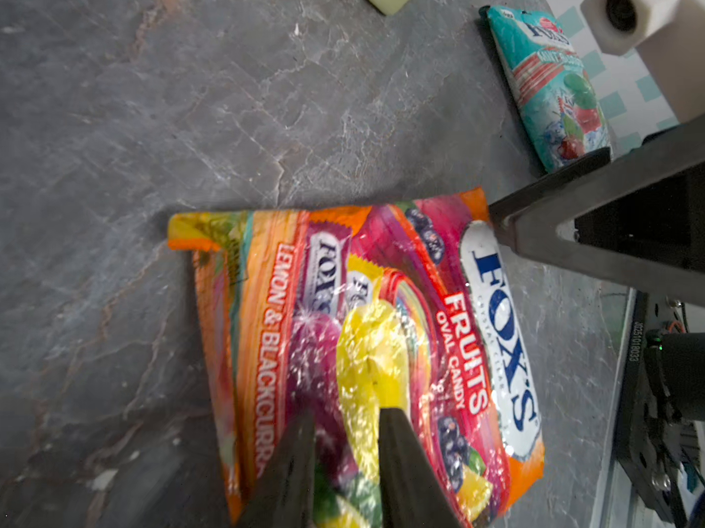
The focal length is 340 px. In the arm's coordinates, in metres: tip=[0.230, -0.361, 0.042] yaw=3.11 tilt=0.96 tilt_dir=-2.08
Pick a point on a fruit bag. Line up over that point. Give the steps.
Fruit bag: pixel (376, 340)
Where the gripper would land: (335, 429)
Error right in the picture ≈ 0.014 m
Error up in the picture ≈ 0.023 m
Picture right, in the arm's axes = (cos(yaw), sin(yaw)) = (cos(3.11), sin(3.11)) = (-1.000, 0.032)
Picture up, in the arm's axes = (-sin(yaw), cos(yaw)) = (-0.032, -1.000)
Move = error right × picture right + error up × picture up = 0.014 × (-1.000, 0.032) + 0.023 × (-0.032, -1.000) = (-0.015, -0.023) m
Goal = tip + move = (0.230, -0.361) + (-0.015, -0.023) = (0.215, -0.384) m
Distance to move = √((-0.015)² + (-0.023)²) = 0.027 m
Already lined up (within 0.02 m)? 0.027 ≥ 0.02, so no
